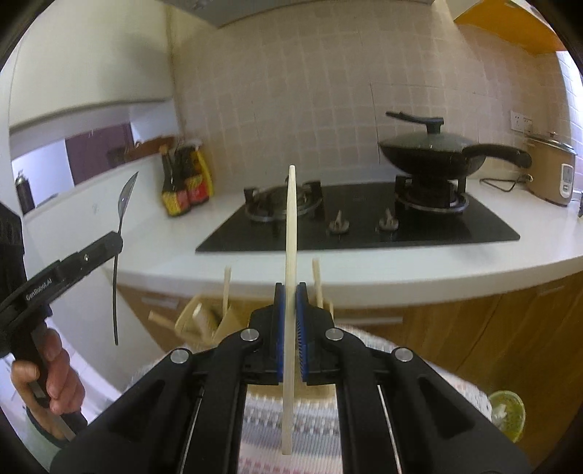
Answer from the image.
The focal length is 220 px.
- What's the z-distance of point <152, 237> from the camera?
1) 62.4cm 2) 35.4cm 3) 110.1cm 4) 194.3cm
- 1) 62.4cm
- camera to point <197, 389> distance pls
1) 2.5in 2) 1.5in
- 1) 2.5in
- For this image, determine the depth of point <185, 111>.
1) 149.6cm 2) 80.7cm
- 2) 80.7cm
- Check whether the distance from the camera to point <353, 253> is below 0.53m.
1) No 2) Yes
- 2) Yes
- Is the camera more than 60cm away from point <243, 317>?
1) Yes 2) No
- 2) No
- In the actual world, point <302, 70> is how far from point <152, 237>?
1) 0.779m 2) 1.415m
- 1) 0.779m
